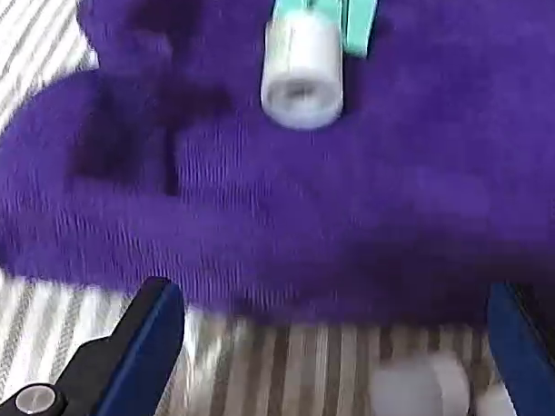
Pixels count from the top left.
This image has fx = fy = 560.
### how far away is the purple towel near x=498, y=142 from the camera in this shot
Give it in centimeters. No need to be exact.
Roughly 22 cm

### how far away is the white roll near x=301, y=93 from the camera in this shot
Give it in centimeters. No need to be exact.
Roughly 19 cm

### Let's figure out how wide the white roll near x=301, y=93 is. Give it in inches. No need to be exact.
Roughly 1 in

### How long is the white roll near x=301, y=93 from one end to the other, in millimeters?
Roughly 43 mm

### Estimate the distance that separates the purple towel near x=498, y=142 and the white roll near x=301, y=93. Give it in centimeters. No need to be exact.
Roughly 9 cm

